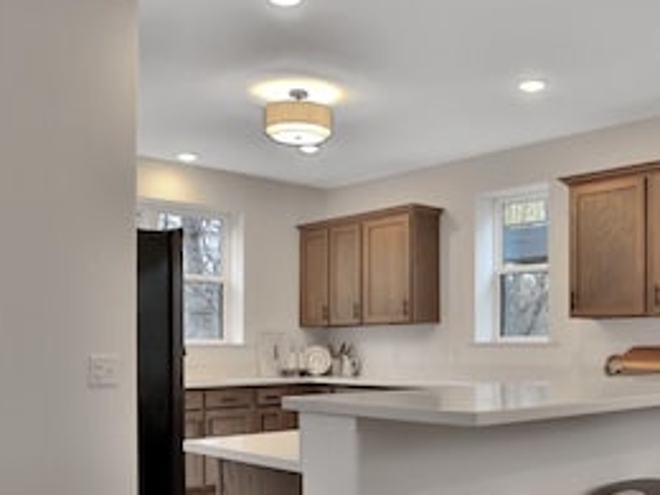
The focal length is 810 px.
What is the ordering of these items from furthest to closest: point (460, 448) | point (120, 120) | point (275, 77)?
point (275, 77), point (120, 120), point (460, 448)

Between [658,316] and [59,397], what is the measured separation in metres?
3.51

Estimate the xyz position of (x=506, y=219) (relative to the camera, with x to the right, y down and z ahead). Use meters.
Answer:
(1.42, -0.21, 6.35)

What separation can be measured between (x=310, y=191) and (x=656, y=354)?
12.3ft

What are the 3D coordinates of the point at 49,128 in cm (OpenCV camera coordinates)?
(-105, -44, 333)

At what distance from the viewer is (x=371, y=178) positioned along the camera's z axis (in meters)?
7.28

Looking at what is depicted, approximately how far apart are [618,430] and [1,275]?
2.29 metres

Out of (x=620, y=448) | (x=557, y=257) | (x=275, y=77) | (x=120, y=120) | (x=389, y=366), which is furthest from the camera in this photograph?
(x=389, y=366)

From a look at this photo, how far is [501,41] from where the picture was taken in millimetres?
4040

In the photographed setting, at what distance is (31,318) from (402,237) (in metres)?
3.75

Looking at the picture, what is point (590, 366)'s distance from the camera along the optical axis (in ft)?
17.9

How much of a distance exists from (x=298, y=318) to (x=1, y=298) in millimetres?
4397

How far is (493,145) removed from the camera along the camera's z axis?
611 centimetres

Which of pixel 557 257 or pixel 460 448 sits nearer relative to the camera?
pixel 460 448

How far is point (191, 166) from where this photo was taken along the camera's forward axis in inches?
270

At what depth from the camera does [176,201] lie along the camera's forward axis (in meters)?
6.75

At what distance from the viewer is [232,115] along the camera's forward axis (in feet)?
17.6

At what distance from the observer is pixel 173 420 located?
12.1 ft

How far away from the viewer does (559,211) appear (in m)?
5.79

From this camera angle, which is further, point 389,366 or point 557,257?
point 389,366

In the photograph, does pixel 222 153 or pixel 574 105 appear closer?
pixel 574 105

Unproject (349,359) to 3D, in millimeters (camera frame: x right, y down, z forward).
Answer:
(195, 1037, 7357)

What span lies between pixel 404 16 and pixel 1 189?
6.06 feet
